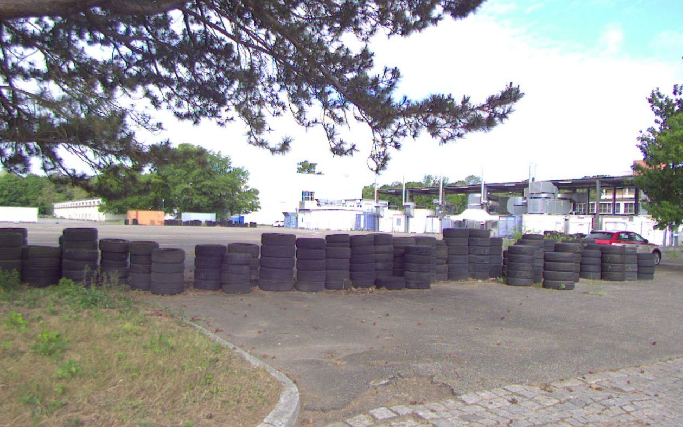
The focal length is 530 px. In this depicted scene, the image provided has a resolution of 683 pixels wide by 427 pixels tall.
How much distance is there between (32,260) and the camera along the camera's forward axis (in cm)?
984

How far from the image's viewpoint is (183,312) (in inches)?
297

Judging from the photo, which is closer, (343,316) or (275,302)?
(343,316)

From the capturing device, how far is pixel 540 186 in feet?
213

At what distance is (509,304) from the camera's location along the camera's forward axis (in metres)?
9.83

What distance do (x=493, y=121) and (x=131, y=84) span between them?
5257mm

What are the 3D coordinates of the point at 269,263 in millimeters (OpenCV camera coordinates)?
(-1515, 1006, 11075)

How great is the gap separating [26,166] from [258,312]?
6600 millimetres

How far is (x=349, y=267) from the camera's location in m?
12.1

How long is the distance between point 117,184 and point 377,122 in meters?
6.02

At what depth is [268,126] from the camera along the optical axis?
7.02 meters

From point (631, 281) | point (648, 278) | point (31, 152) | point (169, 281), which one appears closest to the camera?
point (169, 281)

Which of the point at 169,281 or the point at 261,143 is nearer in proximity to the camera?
the point at 261,143

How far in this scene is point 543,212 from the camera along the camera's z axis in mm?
64244

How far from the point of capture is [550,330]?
7644 mm

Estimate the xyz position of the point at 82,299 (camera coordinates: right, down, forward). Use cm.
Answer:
(-320, 102, 636)

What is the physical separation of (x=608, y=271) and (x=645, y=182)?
20.6ft

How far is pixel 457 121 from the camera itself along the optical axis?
7.85 m

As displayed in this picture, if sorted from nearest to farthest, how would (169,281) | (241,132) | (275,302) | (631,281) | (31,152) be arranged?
(241,132) < (275,302) < (169,281) < (31,152) < (631,281)

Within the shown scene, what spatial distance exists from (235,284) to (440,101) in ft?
17.0

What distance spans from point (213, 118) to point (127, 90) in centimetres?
405

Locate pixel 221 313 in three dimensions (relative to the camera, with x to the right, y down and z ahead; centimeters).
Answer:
(-180, 144, 785)

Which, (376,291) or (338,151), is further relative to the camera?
(376,291)
